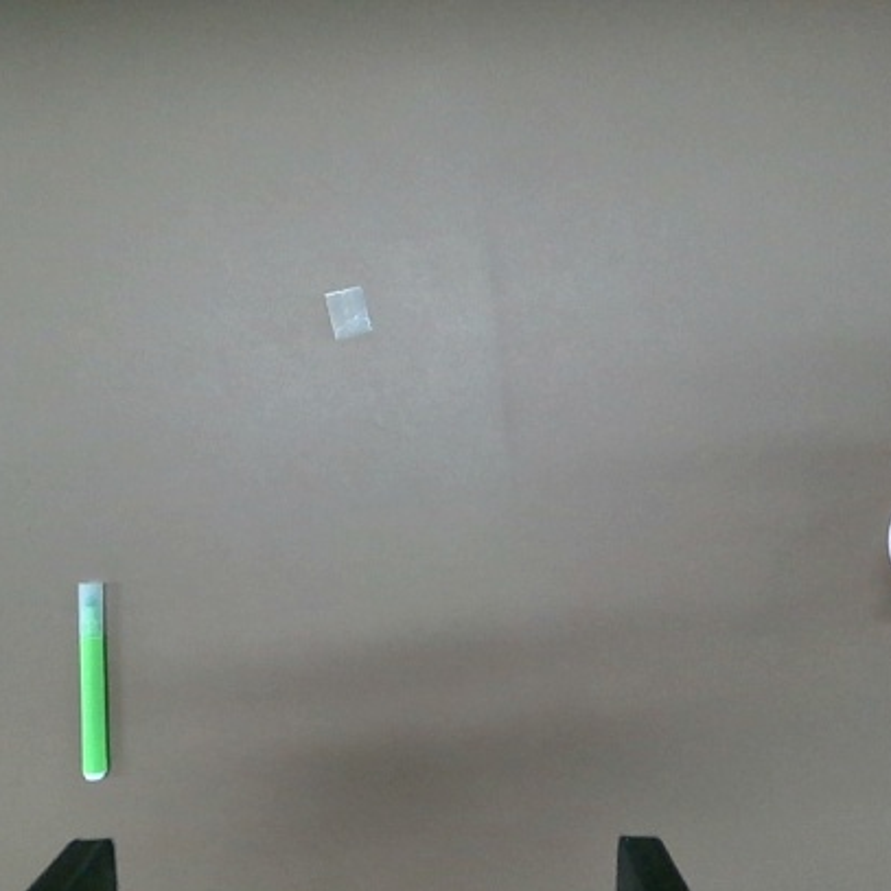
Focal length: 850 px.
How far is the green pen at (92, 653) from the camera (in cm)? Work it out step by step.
Real size: about 13.2 cm
Endpoints: (91, 583), (95, 780)
Size in pixels = sqrt((95 - 91)^2 + (780 - 583)^2) = 197 px
Depth = focal length * real size / size in pixels = 850 * 13.2 / 197 = 57.0 cm
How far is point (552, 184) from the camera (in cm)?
53.6
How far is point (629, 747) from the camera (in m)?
0.56
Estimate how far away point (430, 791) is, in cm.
56.9
